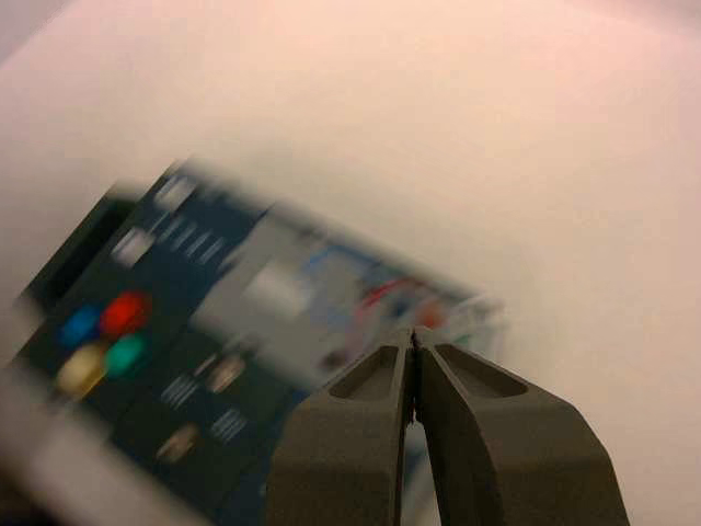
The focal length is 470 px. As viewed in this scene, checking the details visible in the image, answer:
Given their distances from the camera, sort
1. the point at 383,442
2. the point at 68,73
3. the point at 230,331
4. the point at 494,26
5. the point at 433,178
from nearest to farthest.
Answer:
the point at 383,442 → the point at 230,331 → the point at 433,178 → the point at 494,26 → the point at 68,73

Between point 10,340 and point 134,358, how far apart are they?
0.219 metres

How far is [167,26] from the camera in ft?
2.107

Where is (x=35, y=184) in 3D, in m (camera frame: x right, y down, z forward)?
(-0.365, -0.091, 0.564)

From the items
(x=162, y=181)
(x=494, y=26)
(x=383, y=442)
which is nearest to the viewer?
(x=383, y=442)

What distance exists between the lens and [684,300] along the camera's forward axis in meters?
0.375

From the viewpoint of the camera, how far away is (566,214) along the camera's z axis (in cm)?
42.7

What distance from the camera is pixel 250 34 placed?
607 millimetres

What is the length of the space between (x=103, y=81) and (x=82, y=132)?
0.264 feet

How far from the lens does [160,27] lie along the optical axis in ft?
2.108

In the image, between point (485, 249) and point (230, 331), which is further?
point (485, 249)

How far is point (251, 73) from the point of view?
57.6 cm

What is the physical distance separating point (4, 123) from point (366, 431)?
28.61 inches

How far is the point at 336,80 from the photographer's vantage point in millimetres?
547

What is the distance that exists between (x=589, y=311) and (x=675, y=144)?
0.661 ft

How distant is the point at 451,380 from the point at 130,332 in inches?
12.97

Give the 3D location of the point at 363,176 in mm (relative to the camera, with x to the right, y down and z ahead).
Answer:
(14, -90, 486)

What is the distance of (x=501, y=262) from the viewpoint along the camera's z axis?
420 millimetres

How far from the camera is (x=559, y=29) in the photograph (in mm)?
520

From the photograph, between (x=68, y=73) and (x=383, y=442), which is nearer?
(x=383, y=442)

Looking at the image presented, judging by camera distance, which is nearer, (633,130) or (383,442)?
(383,442)

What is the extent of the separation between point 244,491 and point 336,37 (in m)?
0.509

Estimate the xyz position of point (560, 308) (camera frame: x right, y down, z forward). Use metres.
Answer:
(0.183, 0.040, 0.393)
